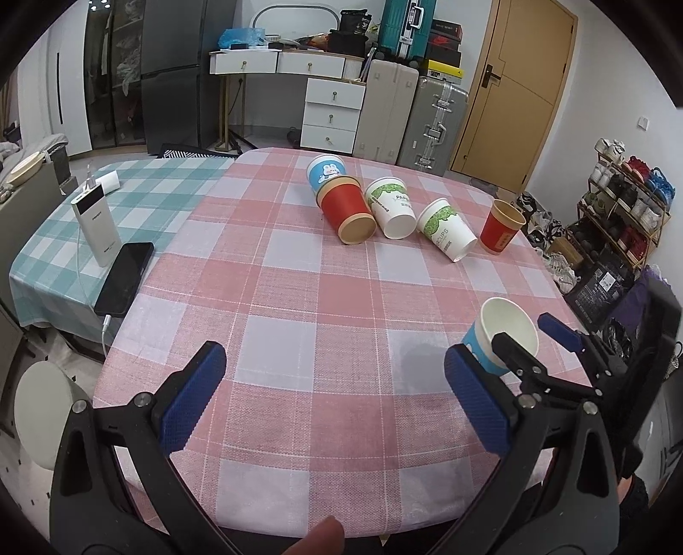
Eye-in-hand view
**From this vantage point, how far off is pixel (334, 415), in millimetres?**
About 210 mm.

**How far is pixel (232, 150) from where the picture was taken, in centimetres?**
About 182.5 cm.

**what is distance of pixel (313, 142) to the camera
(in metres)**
About 1.716 m.

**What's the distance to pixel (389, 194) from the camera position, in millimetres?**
About 395 mm.

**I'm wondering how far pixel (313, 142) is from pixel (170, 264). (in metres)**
About 1.672 m.

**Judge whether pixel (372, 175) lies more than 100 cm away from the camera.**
No.

